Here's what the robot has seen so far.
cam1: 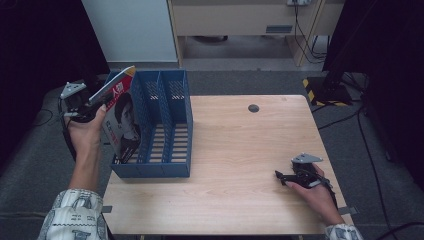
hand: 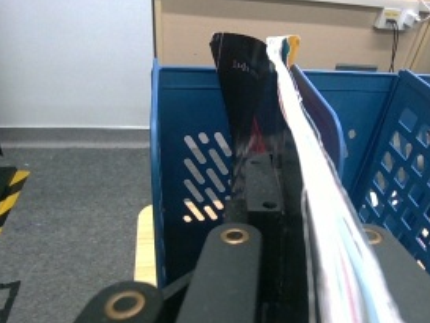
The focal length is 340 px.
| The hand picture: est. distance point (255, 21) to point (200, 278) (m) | 1.453 |
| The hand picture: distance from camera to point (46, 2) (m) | 1.268 |
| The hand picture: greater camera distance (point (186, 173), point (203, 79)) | point (186, 173) |
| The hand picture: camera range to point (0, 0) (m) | 1.252 |
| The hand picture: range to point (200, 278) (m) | 0.062 |
